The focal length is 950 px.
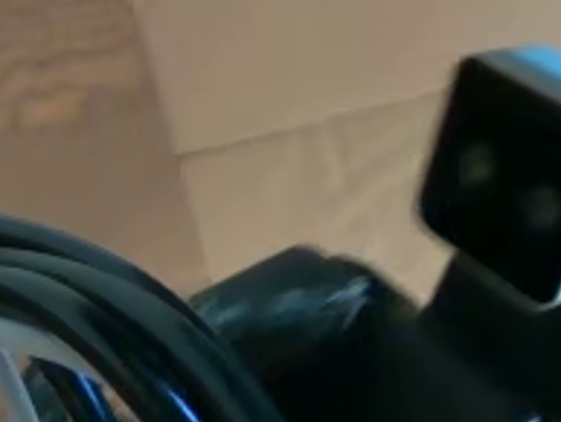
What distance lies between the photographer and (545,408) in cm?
20.3

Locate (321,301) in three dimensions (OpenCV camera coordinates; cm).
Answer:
(0.9, 1.9, 20.1)

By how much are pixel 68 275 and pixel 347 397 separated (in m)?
0.116

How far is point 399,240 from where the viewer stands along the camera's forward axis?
0.914m

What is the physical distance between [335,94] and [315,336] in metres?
0.709

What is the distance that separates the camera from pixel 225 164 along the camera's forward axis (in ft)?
3.069

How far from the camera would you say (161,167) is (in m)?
0.893

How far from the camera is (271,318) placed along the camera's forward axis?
19.4 centimetres

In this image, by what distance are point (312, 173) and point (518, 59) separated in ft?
2.390

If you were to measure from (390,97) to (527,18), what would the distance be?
5.48 inches

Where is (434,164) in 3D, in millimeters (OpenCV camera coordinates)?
(33, -10, 202)

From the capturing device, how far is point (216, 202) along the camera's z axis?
3.102 feet

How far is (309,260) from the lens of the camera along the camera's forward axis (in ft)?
0.689

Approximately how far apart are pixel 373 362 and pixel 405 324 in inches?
0.42

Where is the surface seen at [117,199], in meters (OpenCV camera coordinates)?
(-0.131, -0.008, 0.784)

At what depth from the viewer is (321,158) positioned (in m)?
0.913

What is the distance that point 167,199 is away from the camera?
0.890m
